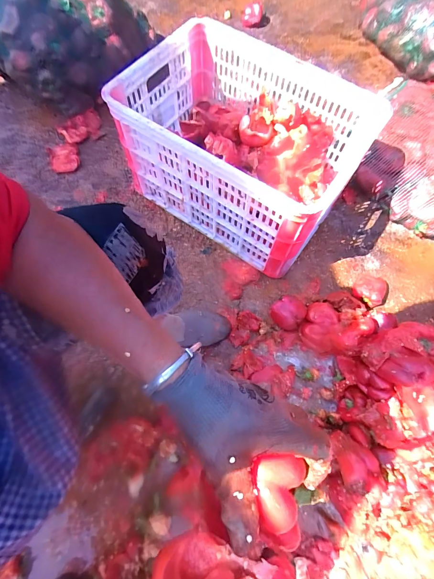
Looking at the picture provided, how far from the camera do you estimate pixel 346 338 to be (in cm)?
66.3

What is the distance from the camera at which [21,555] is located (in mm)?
587

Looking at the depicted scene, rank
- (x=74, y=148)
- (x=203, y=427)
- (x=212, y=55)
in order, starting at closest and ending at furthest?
(x=203, y=427) < (x=212, y=55) < (x=74, y=148)

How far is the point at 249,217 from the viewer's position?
0.67 m

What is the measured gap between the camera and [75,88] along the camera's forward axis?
936mm

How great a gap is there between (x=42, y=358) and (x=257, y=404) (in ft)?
0.83

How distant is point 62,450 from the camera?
1.152 feet

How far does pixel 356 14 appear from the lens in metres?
1.32

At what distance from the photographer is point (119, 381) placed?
724mm

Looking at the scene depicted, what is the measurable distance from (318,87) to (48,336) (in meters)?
0.77

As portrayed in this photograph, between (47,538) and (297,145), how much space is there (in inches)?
38.10

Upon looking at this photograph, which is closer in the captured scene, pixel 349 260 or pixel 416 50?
pixel 349 260

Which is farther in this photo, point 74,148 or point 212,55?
point 74,148

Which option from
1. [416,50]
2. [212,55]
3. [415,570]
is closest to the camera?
[415,570]

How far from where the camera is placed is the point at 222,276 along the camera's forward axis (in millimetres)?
826

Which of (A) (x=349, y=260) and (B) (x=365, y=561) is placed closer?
(B) (x=365, y=561)

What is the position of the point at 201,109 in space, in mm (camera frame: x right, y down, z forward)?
(-45, -532, 914)

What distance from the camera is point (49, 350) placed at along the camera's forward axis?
13.88 inches

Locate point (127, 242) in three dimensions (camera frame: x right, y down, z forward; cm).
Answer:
(-8.9, -4.7, 30.7)

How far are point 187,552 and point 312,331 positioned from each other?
57.4cm

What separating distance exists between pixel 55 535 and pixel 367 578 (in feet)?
2.01

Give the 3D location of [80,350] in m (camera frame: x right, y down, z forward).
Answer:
(-0.329, 0.146, 0.744)

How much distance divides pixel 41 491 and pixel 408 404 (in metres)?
0.60
